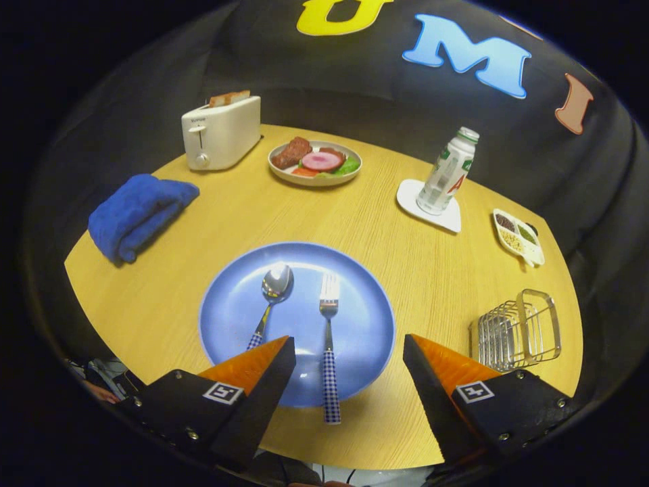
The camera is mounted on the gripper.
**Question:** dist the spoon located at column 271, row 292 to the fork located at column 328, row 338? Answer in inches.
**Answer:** 3.3

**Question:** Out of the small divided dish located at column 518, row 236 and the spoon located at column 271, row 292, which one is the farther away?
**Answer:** small divided dish

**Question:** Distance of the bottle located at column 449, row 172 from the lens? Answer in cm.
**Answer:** 31.6

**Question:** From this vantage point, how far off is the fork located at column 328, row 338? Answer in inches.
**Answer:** 8.2

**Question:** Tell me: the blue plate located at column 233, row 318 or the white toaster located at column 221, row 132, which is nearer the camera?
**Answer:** blue plate

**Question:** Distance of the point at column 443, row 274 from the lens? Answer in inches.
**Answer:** 11.6

